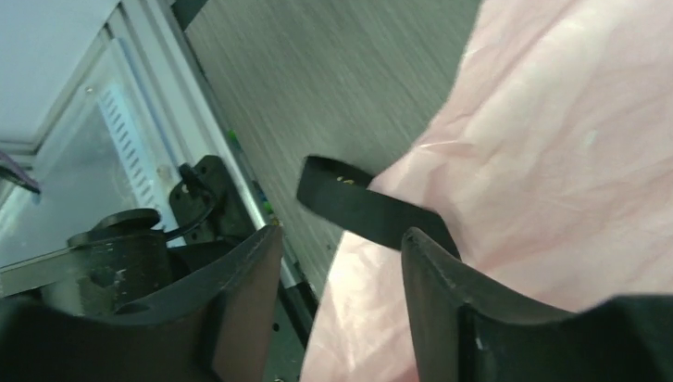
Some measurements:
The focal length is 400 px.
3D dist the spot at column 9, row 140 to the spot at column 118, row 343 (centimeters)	57.7
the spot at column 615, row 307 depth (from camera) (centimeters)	3.6
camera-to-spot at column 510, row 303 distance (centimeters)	7.5
